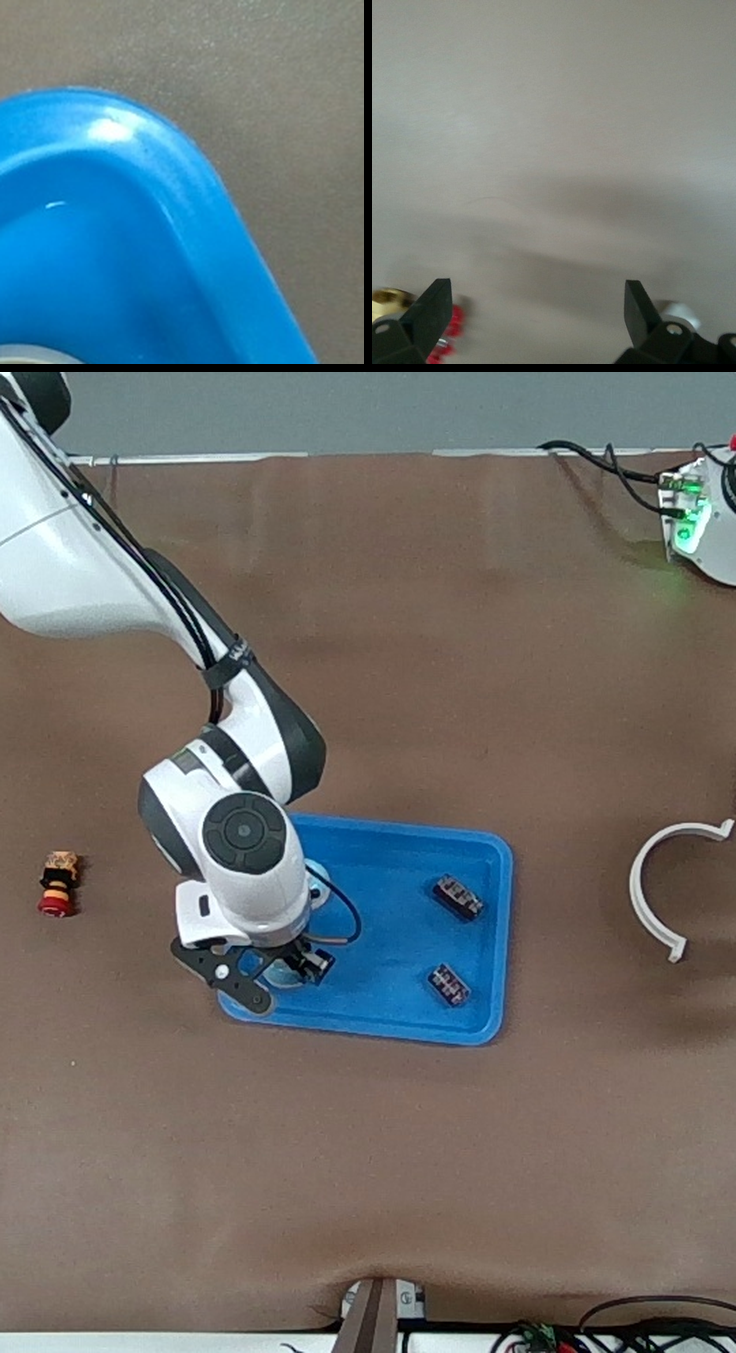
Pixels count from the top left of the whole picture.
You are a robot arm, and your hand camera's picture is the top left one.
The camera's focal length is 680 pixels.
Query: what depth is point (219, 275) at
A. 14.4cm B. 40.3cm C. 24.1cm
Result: A
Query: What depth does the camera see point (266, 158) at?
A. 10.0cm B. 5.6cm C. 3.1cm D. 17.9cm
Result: D
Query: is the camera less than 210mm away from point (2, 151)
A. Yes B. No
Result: A
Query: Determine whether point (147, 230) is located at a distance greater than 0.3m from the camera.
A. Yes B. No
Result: B
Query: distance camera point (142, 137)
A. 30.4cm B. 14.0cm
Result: B
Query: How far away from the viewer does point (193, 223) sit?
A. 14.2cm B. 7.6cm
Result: A
